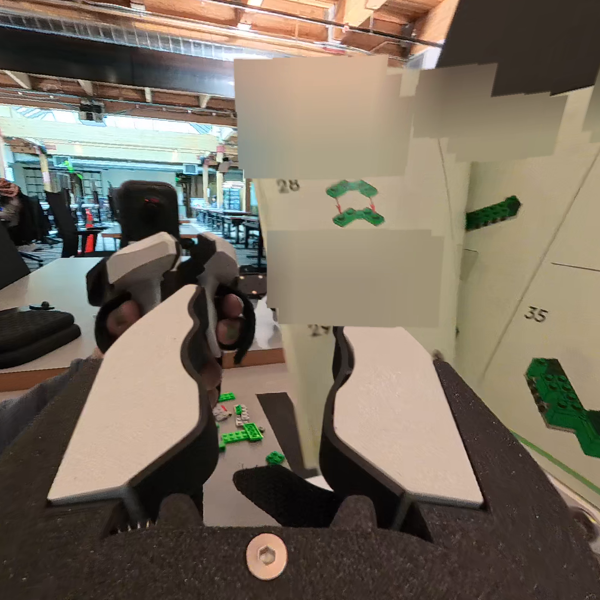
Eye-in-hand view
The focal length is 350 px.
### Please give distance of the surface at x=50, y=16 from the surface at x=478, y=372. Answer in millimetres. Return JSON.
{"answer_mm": 5094}

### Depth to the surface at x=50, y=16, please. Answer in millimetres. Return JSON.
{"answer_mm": 3460}

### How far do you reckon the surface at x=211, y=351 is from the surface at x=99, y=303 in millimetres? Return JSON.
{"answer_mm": 74}

